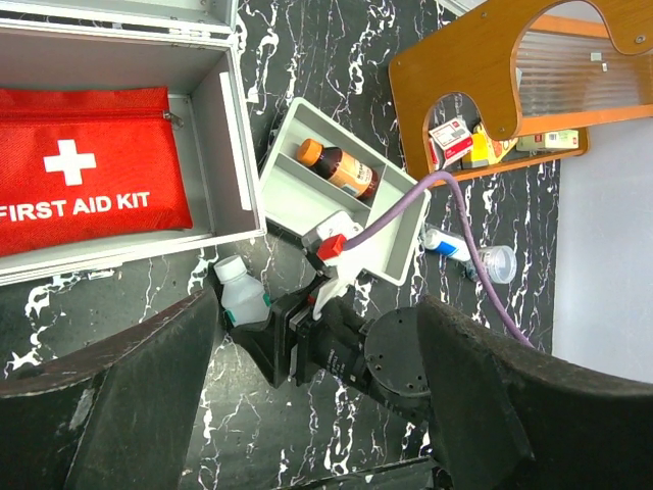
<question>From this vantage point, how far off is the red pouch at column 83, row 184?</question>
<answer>~32.6 cm</answer>
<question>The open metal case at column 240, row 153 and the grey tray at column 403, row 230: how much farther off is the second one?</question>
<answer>~23.1 cm</answer>
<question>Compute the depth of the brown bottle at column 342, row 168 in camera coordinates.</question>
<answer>~46.3 cm</answer>
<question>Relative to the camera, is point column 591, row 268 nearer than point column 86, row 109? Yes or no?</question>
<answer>No</answer>
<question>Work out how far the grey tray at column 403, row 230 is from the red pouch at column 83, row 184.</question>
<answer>~39.0 cm</answer>
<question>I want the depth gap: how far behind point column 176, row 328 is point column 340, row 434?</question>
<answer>~40.1 cm</answer>
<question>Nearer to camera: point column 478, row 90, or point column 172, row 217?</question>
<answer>Point column 172, row 217</answer>
